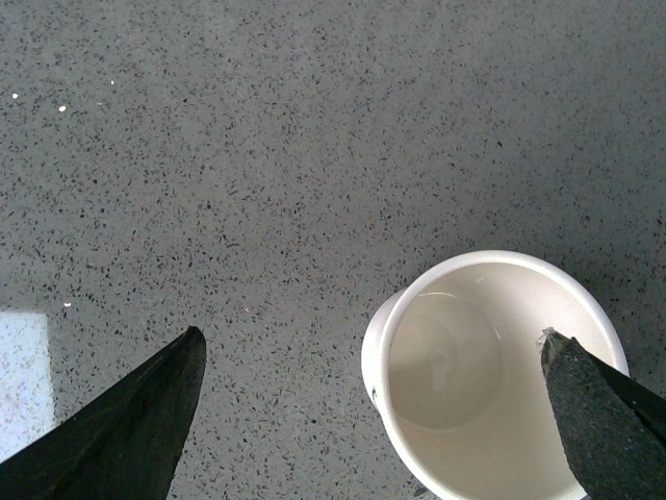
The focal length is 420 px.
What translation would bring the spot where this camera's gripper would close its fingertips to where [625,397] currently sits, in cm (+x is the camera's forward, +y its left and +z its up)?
(-2.6, -4.5, -0.5)

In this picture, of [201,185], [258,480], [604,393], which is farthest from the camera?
[201,185]

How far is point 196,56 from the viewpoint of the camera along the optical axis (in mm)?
261

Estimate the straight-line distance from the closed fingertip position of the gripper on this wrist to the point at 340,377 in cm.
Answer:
13.3

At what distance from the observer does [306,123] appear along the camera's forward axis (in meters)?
0.254

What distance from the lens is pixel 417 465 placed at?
13.5cm

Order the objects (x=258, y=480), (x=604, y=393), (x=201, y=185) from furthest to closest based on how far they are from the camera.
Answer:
(x=201, y=185) → (x=258, y=480) → (x=604, y=393)

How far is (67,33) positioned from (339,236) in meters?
0.218

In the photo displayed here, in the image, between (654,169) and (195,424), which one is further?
(654,169)

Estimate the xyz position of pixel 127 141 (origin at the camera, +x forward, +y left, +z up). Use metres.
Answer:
(0.247, 0.123, 0.069)

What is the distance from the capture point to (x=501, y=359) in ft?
0.751

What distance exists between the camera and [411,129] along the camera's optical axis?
256 mm

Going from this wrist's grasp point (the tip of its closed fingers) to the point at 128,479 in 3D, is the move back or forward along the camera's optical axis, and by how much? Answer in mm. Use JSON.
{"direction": "back", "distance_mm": 32}

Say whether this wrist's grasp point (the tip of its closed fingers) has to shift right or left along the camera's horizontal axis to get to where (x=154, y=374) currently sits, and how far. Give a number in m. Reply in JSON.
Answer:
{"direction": "left", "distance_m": 0.043}

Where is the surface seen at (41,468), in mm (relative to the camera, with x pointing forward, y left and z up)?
(59, 42, -30)

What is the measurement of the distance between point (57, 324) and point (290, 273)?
13.0cm

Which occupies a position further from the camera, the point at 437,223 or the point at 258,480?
the point at 437,223

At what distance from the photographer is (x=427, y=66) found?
0.872 ft

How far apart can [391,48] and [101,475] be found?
0.275 m

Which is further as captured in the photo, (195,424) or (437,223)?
(437,223)

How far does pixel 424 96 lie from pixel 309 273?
0.438 ft

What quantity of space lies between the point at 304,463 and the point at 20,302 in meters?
0.178

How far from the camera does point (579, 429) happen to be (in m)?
0.086

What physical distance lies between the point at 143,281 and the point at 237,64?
0.480 ft

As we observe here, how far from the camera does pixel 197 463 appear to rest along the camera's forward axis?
0.216m

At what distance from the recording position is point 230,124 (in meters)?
0.252

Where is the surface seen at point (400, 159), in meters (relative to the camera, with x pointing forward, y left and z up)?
(0.252, -0.041, 0.058)
